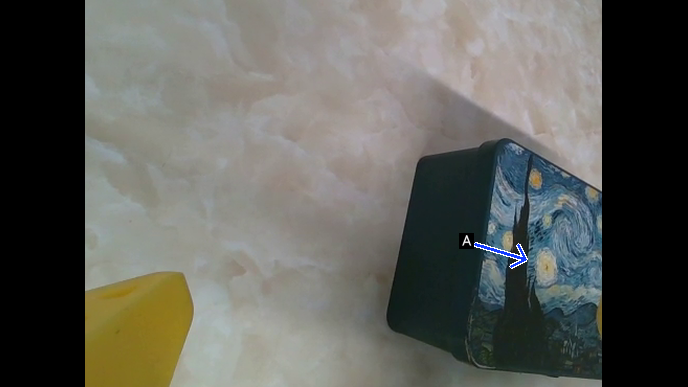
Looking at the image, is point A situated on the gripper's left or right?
The answer is right.

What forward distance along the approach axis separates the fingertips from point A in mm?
Approximately 121 millimetres.

